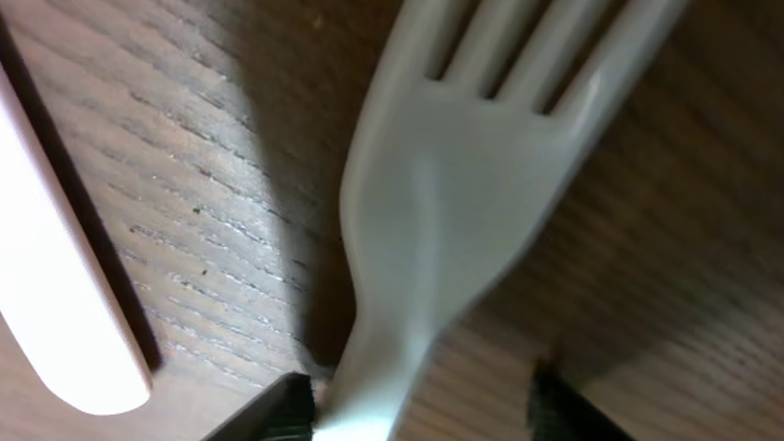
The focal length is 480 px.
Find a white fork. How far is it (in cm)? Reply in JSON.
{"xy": [455, 185], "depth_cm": 5.6}
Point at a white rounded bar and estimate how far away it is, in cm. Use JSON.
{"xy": [30, 230], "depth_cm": 7.5}
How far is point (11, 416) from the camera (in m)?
0.124
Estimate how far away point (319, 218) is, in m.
0.071
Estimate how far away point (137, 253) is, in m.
0.080
